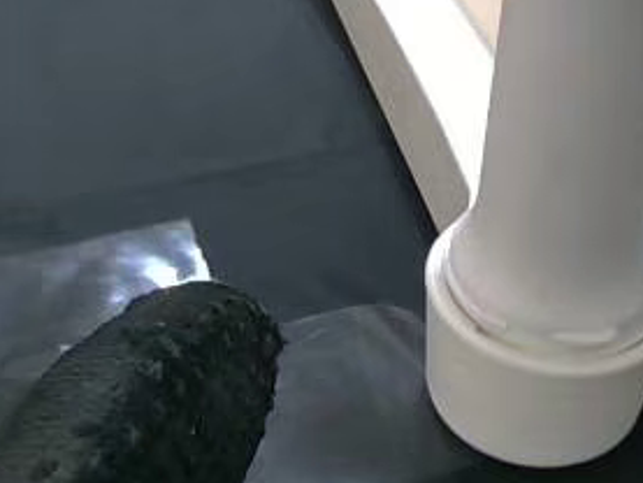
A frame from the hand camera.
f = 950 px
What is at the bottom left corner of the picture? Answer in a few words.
A dark, rough-textured object with a rounded end
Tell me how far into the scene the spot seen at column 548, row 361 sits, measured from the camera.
0.186 m.
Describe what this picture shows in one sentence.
A white cylindrical post with a wider, ring-like base stands beside a white straight-edged piece on a dark surface, with clear plastic and a rough, dark, rounded object at the lower left.
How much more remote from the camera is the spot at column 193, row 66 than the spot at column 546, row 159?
0.189 m.
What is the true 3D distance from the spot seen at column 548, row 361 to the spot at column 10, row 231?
0.171 m.
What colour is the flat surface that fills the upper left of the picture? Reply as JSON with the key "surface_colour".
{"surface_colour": "dark grey"}
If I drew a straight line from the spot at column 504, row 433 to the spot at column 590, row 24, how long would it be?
0.097 m.
